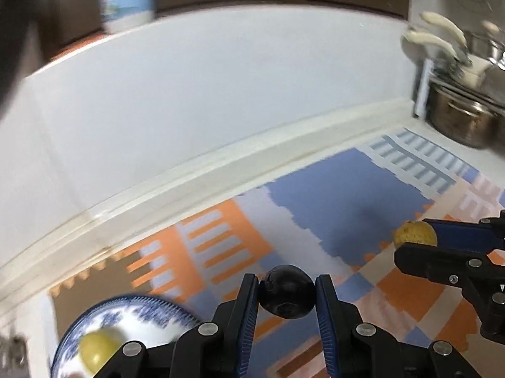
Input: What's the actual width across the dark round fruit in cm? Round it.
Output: 3 centimeters
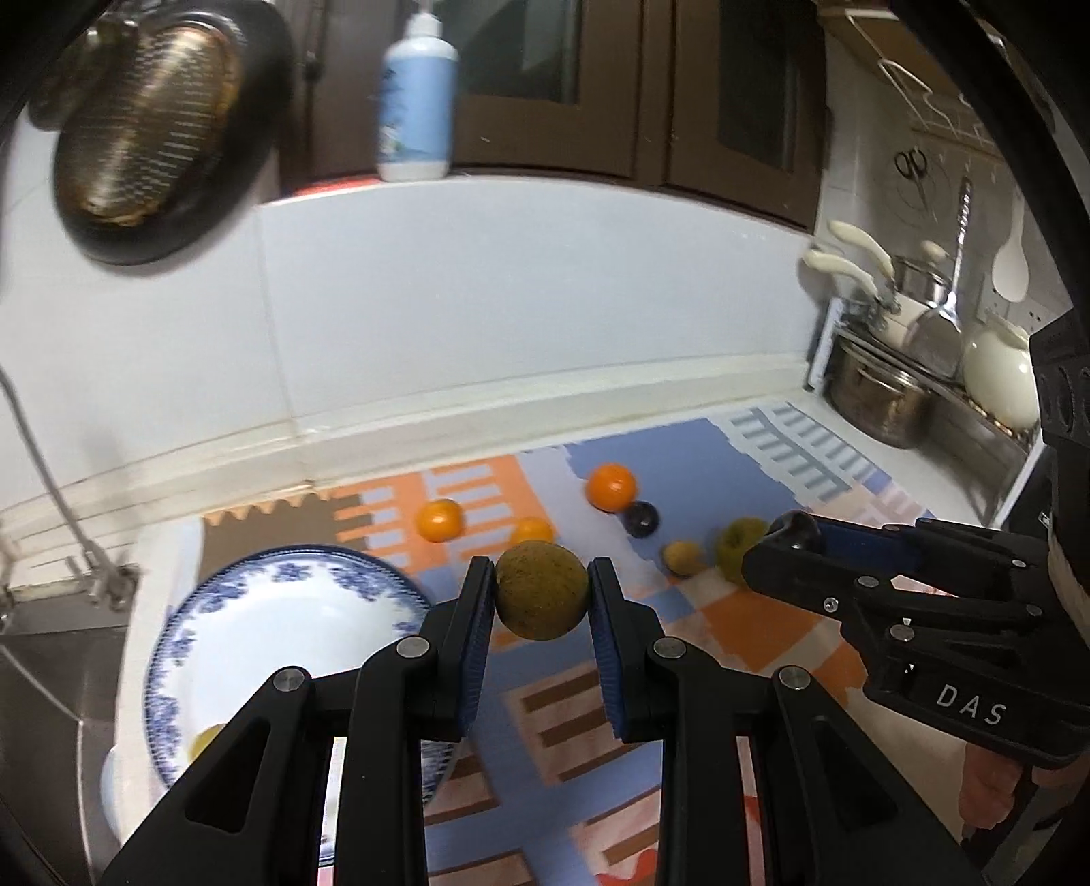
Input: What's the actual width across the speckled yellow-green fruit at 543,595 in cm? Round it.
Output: 2 centimeters
